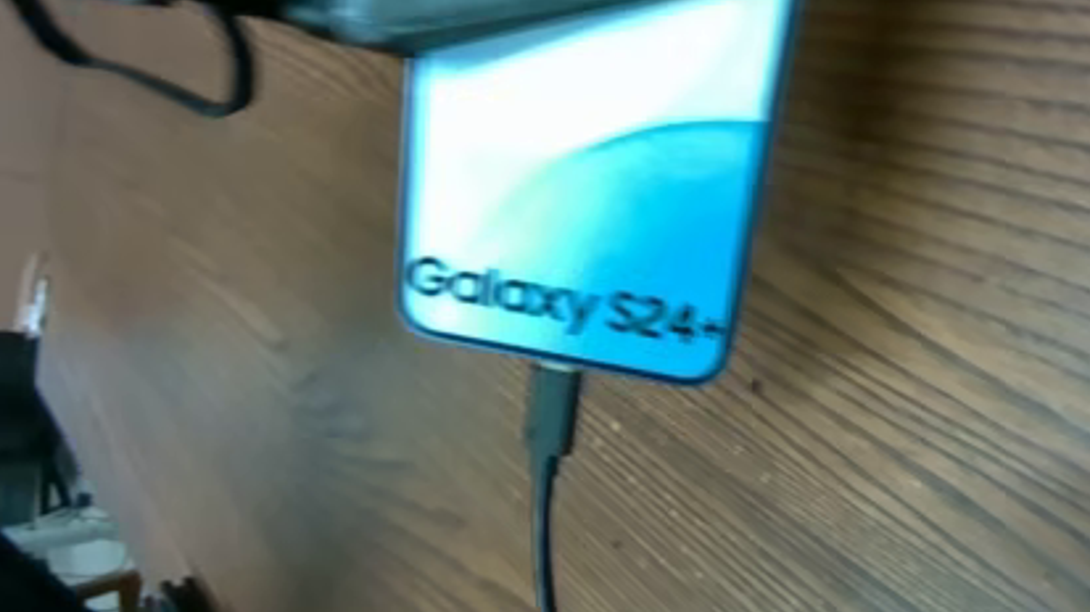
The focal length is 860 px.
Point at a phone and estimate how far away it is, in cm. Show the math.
Position in the image: (589, 120)
Edges: (407, 93), (764, 163)
Size in the image = √((764 - 407)² + (163 - 93)²) = 364 px
Actual size ≈ 7.4 cm
Depth = focal length · actual size / size in the image = 860 · 7.4 / 364 = 17.5 cm
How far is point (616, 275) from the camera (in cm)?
17.8
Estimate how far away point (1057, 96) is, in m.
0.20
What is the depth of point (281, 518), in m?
0.48
